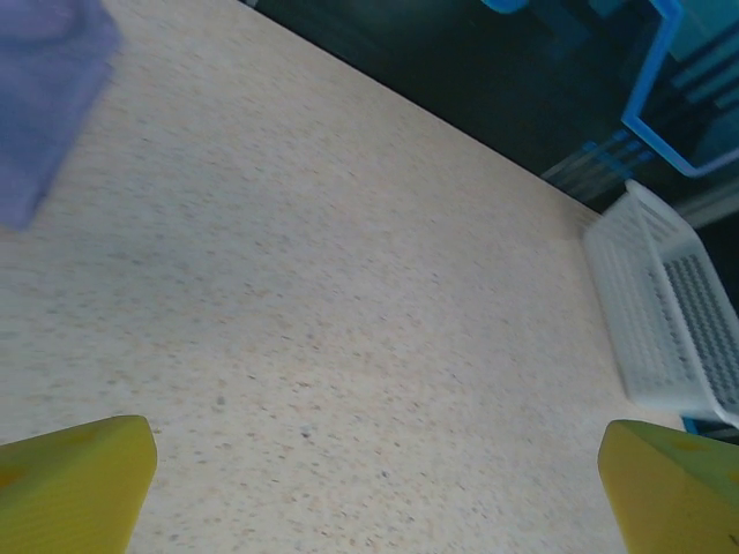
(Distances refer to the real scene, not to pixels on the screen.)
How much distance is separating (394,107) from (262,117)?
19.8 cm

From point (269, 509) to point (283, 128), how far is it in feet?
1.048

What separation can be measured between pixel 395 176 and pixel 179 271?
0.269m

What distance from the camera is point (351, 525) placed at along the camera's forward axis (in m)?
0.305

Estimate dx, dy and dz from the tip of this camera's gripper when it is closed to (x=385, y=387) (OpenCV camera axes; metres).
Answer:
(0.012, 0.057, 0.277)

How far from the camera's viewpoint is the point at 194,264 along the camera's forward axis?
1.033 ft

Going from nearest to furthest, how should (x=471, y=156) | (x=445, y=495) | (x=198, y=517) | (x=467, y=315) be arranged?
(x=198, y=517), (x=445, y=495), (x=467, y=315), (x=471, y=156)

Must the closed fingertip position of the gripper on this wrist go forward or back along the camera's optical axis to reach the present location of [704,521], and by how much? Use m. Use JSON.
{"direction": "back", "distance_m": 0.027}

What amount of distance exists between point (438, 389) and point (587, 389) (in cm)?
25.8

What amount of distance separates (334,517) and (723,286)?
0.764 metres

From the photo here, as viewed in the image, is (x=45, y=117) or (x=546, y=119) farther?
(x=546, y=119)

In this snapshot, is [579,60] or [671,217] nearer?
[579,60]

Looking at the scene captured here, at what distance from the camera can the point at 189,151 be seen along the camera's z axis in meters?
0.350

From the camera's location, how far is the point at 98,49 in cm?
29.5

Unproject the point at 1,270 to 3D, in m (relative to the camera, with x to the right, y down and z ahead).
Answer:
(-0.203, -0.003, 0.246)

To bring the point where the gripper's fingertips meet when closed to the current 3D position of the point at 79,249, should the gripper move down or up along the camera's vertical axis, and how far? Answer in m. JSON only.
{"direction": "up", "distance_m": 0.051}

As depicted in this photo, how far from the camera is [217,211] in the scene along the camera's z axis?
34.3cm

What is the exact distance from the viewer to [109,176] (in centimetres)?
30.3

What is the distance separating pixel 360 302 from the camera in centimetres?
39.2

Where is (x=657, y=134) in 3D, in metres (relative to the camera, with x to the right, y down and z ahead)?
(0.422, -0.208, 0.650)

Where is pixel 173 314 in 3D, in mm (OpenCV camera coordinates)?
(-128, 25, 292)

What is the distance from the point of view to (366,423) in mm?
345

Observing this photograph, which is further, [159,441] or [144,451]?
[159,441]

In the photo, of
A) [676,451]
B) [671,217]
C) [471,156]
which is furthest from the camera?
[671,217]

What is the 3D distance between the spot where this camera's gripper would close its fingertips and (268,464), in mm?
225

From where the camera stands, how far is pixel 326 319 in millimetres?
363

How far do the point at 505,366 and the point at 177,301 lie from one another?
1.096ft
